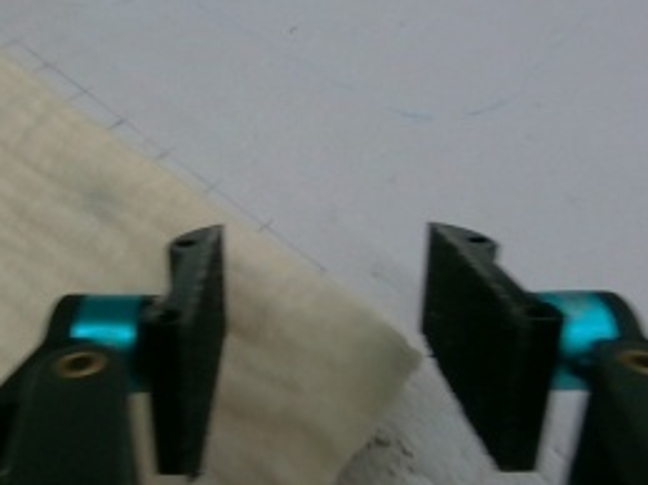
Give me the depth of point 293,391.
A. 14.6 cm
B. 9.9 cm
B.
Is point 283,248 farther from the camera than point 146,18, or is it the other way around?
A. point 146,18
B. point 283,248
A.
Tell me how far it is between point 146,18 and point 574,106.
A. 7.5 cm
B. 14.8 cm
B.
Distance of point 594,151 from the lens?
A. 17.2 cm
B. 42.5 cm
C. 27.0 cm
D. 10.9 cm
A.
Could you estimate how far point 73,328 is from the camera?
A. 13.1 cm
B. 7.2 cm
B.
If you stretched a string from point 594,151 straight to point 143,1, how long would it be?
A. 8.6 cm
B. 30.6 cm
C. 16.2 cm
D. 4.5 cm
C.
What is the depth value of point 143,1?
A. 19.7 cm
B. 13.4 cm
A.
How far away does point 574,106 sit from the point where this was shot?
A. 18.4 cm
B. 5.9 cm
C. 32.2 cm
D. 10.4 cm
A.
